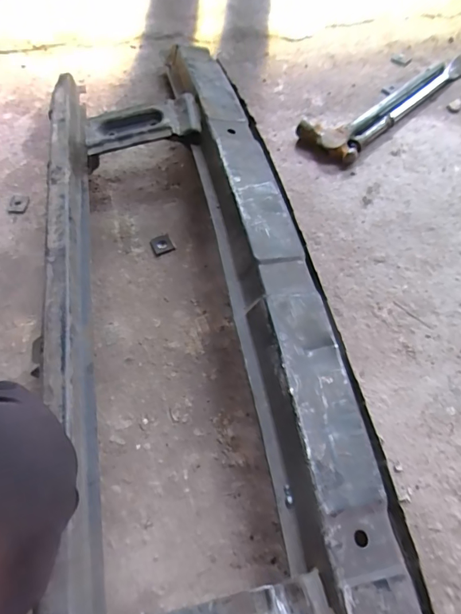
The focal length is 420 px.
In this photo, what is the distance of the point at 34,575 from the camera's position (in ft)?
0.948

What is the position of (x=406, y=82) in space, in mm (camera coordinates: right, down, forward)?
(362, -461, 859)

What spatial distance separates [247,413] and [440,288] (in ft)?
1.133

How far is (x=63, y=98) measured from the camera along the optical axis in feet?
2.442

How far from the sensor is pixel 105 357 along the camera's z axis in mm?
587

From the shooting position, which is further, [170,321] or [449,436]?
[170,321]

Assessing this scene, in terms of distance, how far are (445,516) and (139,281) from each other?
19.95 inches

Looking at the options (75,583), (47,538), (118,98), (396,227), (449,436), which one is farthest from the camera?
(118,98)

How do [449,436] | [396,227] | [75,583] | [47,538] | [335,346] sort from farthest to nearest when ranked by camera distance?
[396,227]
[449,436]
[335,346]
[75,583]
[47,538]

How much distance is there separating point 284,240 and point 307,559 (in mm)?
351

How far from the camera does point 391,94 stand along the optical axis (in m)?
0.830

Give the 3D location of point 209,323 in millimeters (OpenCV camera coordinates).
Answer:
(-30, 25, 606)

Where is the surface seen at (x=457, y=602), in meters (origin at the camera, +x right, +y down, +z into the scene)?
(0.233, 0.304, 0.429)

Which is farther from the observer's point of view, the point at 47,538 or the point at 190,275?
the point at 190,275

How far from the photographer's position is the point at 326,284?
2.076ft

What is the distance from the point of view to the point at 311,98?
0.865m

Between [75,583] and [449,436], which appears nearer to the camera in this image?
[75,583]

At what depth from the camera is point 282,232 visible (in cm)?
54.1

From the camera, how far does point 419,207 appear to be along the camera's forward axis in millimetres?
703

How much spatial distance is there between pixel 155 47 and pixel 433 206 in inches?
28.13

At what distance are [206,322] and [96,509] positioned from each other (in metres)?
0.276

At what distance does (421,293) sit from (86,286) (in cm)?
48.3

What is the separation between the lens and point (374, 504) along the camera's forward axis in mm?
385
